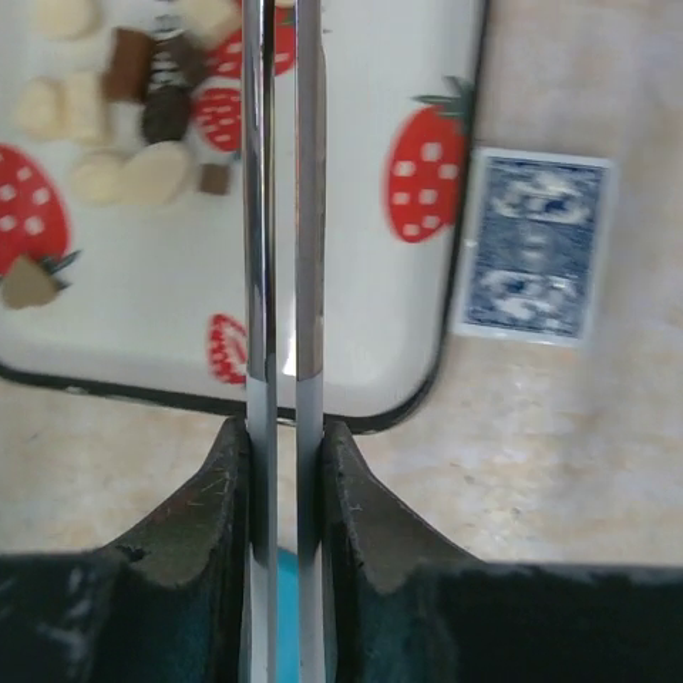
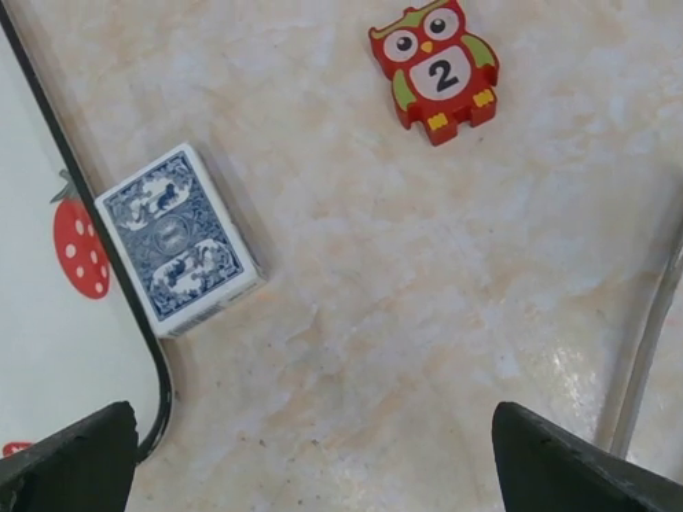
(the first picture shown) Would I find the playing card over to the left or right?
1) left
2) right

2) right

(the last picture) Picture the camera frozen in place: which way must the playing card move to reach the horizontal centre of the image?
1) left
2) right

2) right

